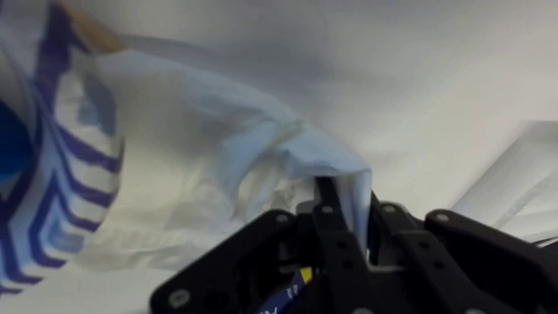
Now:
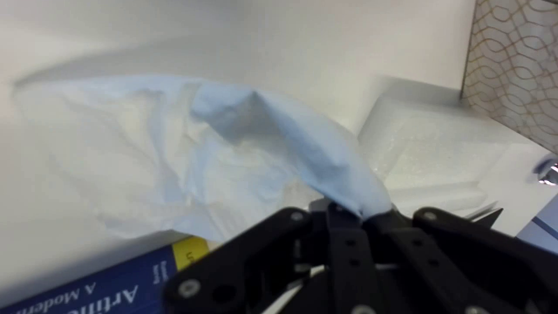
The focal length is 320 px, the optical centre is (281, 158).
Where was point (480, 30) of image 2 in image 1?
out of view
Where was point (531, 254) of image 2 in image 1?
on the gripper
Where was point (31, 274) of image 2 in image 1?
hidden
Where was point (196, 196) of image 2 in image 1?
hidden
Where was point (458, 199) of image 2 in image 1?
out of view
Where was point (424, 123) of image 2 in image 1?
out of view
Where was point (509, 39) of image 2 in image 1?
out of view
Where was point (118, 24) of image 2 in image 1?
[312, 107]
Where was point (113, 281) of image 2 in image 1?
hidden
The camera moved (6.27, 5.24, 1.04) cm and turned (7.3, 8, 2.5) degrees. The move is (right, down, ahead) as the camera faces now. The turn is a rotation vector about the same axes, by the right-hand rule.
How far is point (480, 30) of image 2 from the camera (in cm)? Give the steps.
Same point in image 1: out of view, so can't triangulate
Depth by eye ≈ 23.3 cm
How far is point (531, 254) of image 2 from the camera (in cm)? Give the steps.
Same point in image 1: it moves with the camera, so can't triangulate
Depth by eye ≈ 9.9 cm
